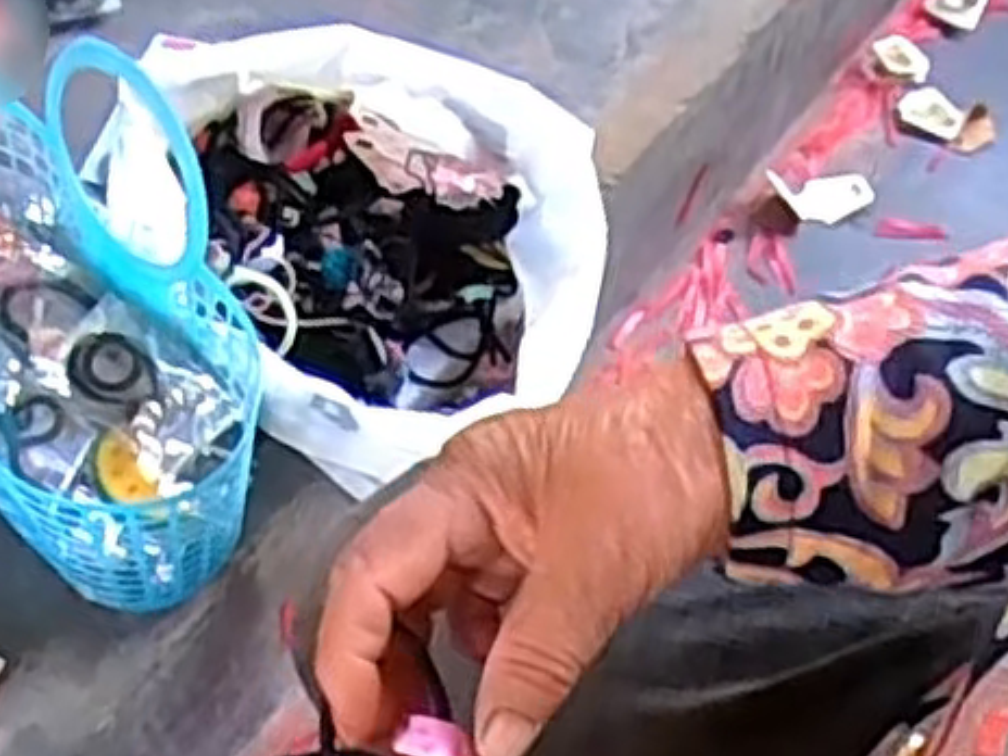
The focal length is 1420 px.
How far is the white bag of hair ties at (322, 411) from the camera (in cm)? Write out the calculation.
Edge pixels: (83, 180), (601, 183)
Physical size ~ 28.2 cm
Size in the image = sqrt((601 - 83)**2 + (183 - 180)**2) = 518 px
Distance from the camera = focal length * physical size / size in the image = 1420 * 28.2 / 518 = 77.3 cm
